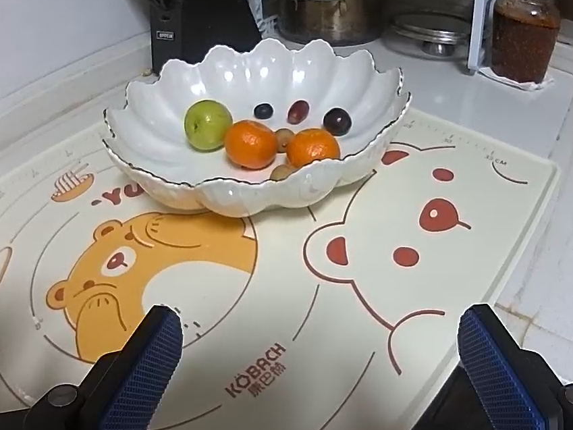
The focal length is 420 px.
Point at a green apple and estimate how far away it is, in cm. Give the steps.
Pixel: (208, 125)
Endpoints: (207, 100), (207, 152)
Apparent span = 152 - 100 = 52 px
Real span ≈ 5.0 cm
Depth = focal length · real span / apparent span = 420 · 5.0 / 52 = 40.4 cm
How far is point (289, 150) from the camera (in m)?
0.354
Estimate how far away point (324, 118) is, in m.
0.450
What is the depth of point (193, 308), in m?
0.269
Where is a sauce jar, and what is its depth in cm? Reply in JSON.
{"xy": [523, 29], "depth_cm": 49.6}
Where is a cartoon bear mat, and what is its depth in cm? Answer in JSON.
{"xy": [314, 373], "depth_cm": 23.1}
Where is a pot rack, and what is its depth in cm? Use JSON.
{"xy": [484, 13], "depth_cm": 50.0}
